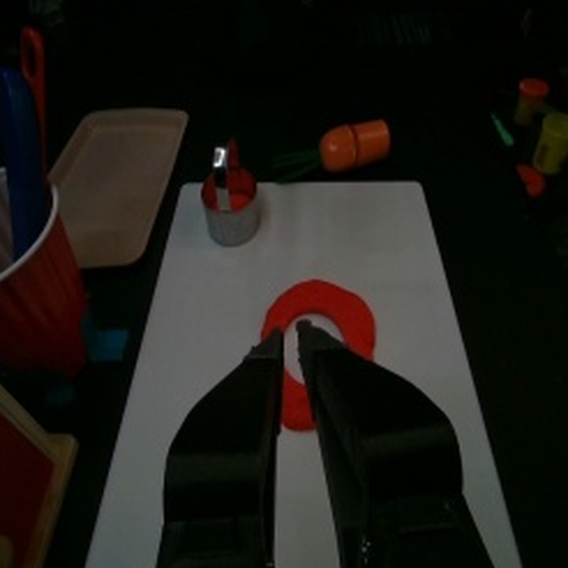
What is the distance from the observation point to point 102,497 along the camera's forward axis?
25.9 cm

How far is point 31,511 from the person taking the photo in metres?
0.232

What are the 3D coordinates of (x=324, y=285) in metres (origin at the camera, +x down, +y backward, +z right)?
(0.001, -0.338, 0.038)

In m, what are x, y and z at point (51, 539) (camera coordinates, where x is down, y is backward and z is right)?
(0.131, -0.245, -0.159)

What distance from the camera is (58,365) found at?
282mm

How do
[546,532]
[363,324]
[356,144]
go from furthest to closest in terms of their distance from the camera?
[356,144], [363,324], [546,532]

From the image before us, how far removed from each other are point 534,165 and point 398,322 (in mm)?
577

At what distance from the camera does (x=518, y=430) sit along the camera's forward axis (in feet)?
0.884

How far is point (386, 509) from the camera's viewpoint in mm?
70

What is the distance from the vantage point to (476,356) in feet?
0.989

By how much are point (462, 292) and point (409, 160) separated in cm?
15.4

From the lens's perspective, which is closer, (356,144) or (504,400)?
(504,400)

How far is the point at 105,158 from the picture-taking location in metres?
0.465

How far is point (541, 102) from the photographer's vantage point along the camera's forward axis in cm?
74.1

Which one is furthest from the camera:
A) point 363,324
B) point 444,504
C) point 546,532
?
point 363,324

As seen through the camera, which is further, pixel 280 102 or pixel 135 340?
pixel 280 102

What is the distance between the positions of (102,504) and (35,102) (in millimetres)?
214

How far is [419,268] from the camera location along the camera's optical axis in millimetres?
349

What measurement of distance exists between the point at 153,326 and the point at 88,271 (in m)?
0.097

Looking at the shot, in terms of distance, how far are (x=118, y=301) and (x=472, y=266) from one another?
34.2 cm

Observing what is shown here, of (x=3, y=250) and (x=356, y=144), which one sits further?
(x=356, y=144)

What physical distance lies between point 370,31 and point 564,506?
56.5 centimetres

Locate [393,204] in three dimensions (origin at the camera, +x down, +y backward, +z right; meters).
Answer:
(-0.066, -0.396, 0.120)
